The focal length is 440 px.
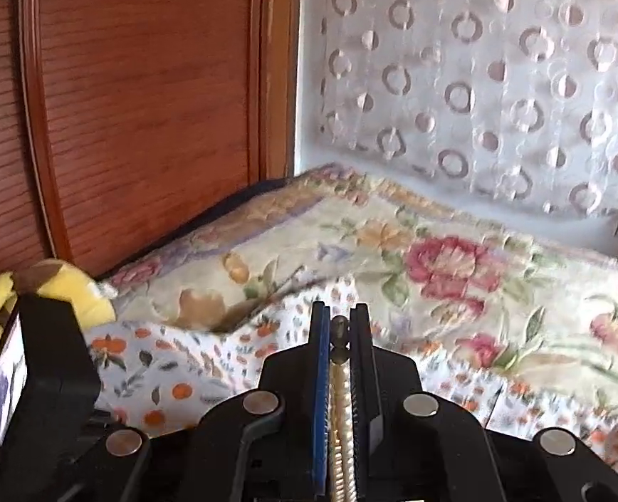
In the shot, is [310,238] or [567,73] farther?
[567,73]

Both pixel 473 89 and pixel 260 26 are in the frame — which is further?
pixel 473 89

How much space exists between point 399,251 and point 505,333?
1.259 feet

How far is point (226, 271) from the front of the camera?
954 millimetres

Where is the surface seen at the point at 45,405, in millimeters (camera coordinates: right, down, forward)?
(-103, 62, 142)

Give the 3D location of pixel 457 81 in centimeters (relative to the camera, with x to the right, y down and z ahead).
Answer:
(66.9, -76.1, 180.2)

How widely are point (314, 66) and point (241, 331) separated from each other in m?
1.790

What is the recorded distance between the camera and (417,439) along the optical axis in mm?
76

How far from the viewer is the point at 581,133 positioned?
1571 mm

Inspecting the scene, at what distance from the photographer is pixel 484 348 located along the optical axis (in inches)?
32.37

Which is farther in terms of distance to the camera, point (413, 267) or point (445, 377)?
point (413, 267)

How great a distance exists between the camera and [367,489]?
0.069 meters

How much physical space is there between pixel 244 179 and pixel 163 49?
52.9 cm

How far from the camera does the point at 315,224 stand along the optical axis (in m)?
1.198

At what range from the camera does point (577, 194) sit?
169.0 centimetres

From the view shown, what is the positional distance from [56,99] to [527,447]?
3.194 ft

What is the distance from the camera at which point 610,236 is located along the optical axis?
65.39 inches

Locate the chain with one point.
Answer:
(342, 456)
